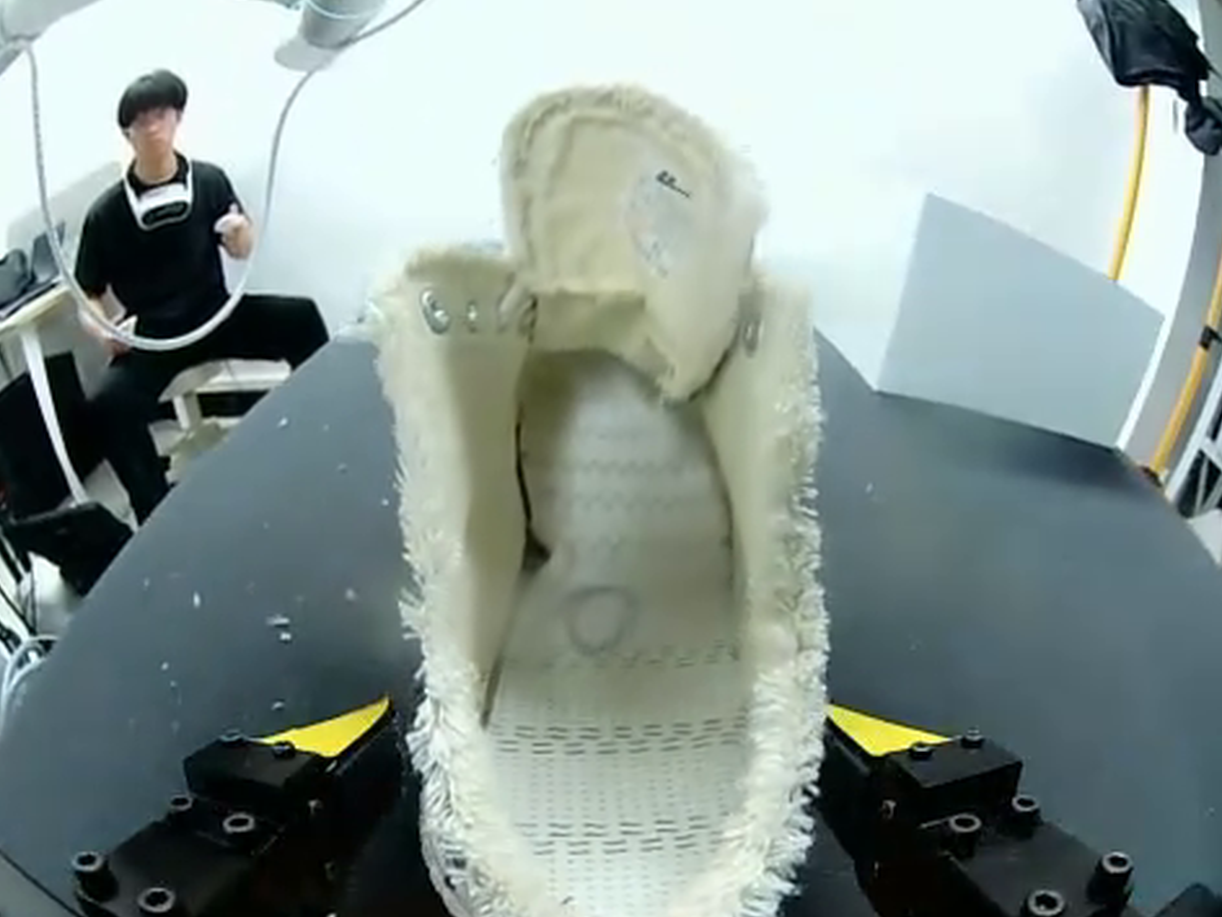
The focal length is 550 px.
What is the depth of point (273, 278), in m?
1.409
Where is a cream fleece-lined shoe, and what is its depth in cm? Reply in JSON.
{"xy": [601, 384], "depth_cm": 18.3}
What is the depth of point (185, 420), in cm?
137.6
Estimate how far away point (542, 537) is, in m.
0.175
